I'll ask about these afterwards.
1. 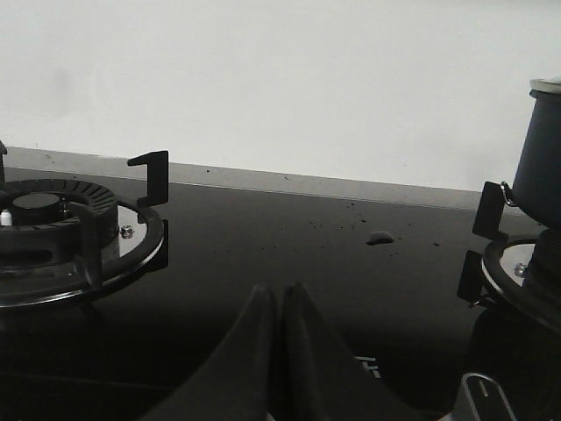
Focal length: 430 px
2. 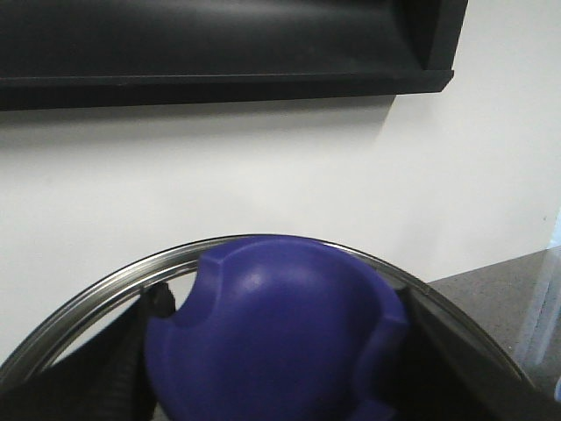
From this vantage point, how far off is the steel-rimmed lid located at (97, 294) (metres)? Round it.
0.17 m
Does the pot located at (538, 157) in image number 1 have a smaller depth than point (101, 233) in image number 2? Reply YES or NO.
YES
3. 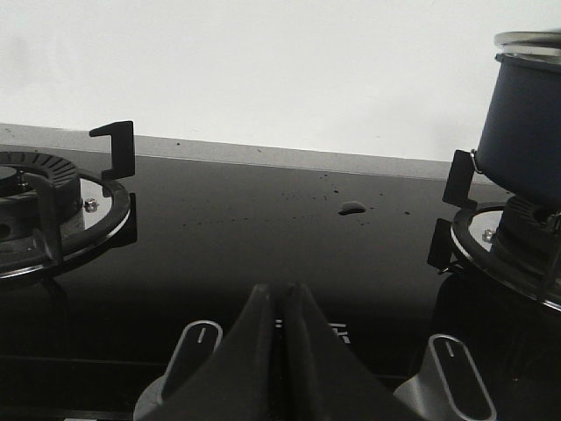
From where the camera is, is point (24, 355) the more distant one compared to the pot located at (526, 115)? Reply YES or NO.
NO
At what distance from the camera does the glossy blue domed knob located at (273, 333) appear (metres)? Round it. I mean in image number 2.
0.11 m
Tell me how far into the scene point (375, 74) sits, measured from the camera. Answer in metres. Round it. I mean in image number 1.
0.53 m
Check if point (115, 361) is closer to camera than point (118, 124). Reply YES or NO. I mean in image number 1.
YES
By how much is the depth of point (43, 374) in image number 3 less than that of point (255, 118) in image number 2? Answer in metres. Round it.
0.24 m
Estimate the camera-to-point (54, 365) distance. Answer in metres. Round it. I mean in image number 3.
0.21 m
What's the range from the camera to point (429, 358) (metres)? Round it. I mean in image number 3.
0.17 m
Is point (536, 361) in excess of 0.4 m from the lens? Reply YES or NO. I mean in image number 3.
NO
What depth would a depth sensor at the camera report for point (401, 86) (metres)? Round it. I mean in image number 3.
0.55 m
